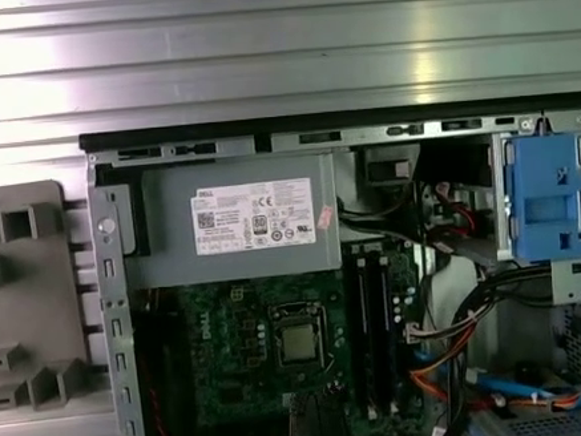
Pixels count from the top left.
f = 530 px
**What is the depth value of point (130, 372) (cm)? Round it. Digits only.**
33

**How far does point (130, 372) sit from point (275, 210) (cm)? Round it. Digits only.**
14

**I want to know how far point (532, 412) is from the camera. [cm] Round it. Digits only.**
45

